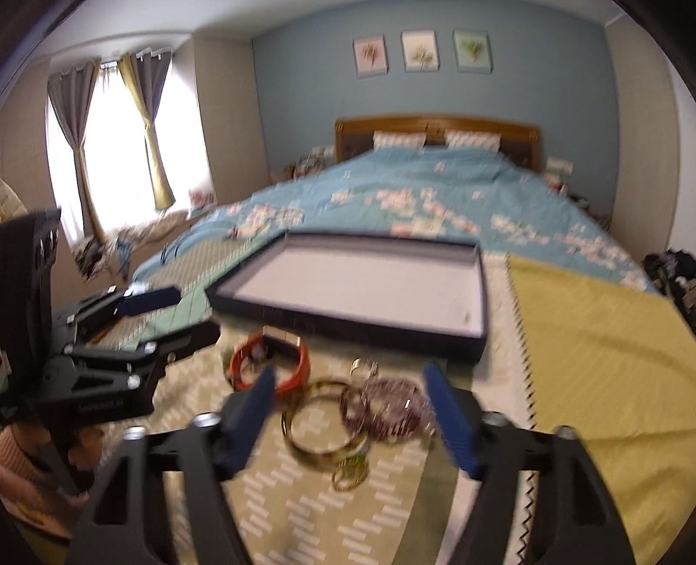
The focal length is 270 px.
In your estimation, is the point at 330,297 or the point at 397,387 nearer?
the point at 397,387

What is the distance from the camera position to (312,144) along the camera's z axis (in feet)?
7.83

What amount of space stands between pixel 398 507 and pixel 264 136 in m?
3.26

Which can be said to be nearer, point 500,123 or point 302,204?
point 302,204

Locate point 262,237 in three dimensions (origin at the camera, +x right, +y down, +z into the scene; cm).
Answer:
(-27.8, -20.2, 80.3)

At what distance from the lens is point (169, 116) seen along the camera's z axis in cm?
164.8

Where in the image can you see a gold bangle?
(322, 417)

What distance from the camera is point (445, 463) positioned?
0.14 m

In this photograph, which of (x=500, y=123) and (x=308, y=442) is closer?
(x=308, y=442)

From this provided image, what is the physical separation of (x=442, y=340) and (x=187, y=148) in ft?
9.39

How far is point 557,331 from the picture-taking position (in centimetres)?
20.8

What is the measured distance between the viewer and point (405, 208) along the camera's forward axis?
0.72 m

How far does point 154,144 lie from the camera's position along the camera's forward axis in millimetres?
1658

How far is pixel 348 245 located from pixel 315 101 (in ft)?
8.42

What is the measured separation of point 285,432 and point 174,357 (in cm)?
8.8

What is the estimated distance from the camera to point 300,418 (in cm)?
17.7

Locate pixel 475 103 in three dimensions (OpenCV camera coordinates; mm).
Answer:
(1038, -1626, 1562)

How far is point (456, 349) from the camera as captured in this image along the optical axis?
19.6 centimetres

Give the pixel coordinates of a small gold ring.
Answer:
(348, 476)
